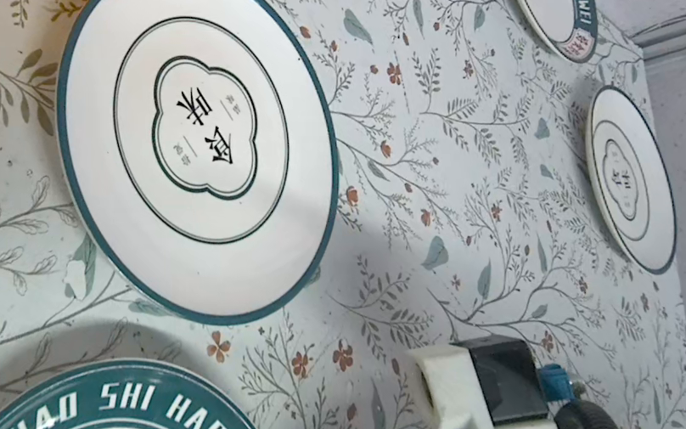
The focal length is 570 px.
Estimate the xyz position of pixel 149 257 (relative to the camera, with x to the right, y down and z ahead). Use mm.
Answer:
(-88, 20, 252)

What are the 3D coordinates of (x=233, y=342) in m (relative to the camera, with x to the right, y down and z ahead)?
(-0.057, 0.063, 0.300)

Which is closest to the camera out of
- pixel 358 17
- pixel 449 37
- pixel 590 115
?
pixel 358 17

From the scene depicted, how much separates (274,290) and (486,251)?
0.243 metres

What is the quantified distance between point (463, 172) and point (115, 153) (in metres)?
0.313

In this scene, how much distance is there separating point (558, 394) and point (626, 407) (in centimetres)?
38.2

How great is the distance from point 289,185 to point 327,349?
9.1cm

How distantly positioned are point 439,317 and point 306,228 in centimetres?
14.5

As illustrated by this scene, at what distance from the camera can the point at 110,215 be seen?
0.239m

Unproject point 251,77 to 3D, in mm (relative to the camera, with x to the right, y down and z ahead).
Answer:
(-53, -75, 332)

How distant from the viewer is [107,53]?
0.250 metres

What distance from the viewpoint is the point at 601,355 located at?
2.033 feet

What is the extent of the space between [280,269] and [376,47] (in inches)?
7.86

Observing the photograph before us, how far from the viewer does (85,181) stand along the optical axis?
8.92 inches

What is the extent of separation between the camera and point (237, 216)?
0.307 m

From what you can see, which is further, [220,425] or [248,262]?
[248,262]

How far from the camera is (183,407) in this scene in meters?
0.255

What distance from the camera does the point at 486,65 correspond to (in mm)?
564

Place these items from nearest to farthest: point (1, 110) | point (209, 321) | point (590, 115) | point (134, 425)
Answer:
point (1, 110), point (134, 425), point (209, 321), point (590, 115)

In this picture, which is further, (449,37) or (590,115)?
(590,115)

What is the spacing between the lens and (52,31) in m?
0.240

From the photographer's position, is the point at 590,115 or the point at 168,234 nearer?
the point at 168,234

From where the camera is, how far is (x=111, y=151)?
0.817 feet
